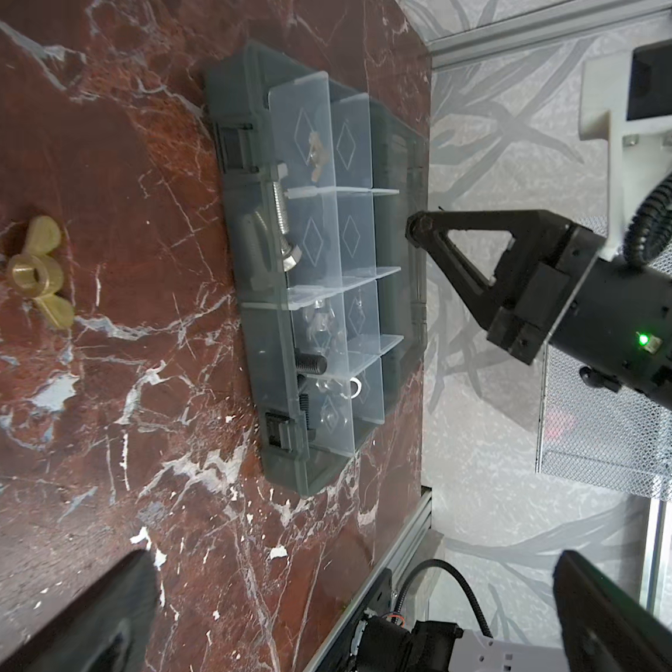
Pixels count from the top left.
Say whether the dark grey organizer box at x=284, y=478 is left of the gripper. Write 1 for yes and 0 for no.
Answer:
1
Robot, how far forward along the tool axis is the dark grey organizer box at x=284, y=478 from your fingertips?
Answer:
179 mm
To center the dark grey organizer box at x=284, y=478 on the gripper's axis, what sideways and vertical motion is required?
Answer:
59 mm left, 144 mm down
